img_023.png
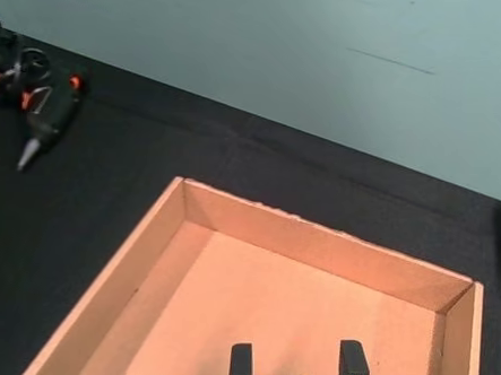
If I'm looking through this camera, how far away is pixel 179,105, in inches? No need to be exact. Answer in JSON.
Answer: {"estimate_in": 16}
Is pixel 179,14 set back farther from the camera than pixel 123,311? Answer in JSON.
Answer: {"estimate": true}
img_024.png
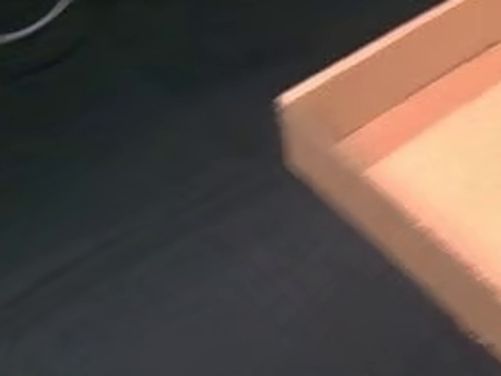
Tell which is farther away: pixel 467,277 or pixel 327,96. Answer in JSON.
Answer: {"estimate": "pixel 327,96"}
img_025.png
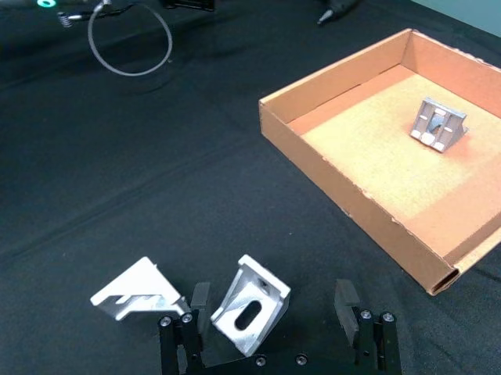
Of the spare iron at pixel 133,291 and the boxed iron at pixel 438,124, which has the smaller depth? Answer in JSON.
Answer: {"estimate": "spare iron"}
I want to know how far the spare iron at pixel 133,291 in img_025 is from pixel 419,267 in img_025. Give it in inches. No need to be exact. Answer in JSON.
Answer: {"estimate_in": 7}
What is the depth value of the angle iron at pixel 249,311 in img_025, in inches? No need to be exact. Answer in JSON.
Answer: {"estimate_in": 8}
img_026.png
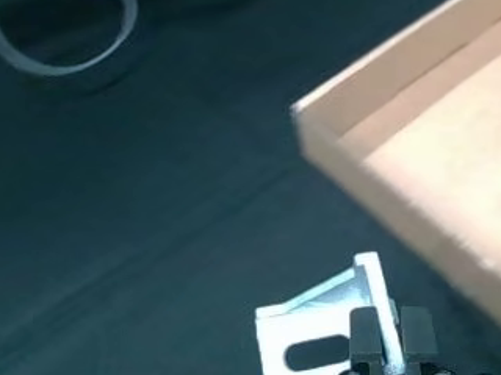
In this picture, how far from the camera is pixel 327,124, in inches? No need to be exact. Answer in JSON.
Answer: {"estimate_in": 13}
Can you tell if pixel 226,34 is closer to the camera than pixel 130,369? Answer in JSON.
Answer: {"estimate": false}
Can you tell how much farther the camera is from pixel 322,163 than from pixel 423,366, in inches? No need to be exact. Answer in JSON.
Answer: {"estimate_in": 8}
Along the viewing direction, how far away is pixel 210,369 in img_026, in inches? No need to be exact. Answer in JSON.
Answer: {"estimate_in": 11}
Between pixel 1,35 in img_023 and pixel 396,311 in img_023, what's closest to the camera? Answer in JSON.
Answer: {"estimate": "pixel 396,311 in img_023"}
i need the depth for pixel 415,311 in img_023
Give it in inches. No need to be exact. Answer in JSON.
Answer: {"estimate_in": 11}
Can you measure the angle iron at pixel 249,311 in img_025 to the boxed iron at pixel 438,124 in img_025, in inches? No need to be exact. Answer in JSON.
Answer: {"estimate_in": 9}
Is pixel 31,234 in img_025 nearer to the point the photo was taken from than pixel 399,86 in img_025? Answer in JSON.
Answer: {"estimate": true}
